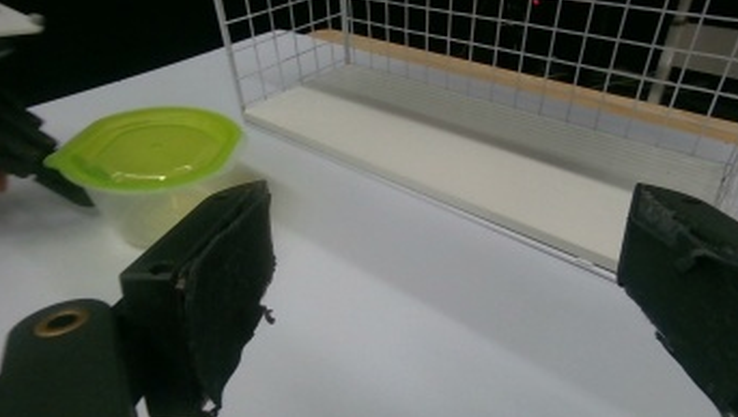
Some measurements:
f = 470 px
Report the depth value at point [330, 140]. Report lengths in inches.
Around 15.9 inches
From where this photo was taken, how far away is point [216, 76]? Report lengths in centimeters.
Around 56.4 centimeters
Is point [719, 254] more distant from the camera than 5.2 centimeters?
Yes
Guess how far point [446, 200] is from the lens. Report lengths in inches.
Around 13.3 inches
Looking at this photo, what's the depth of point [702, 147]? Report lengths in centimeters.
Around 39.2 centimeters
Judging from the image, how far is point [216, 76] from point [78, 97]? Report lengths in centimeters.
Around 14.7 centimeters
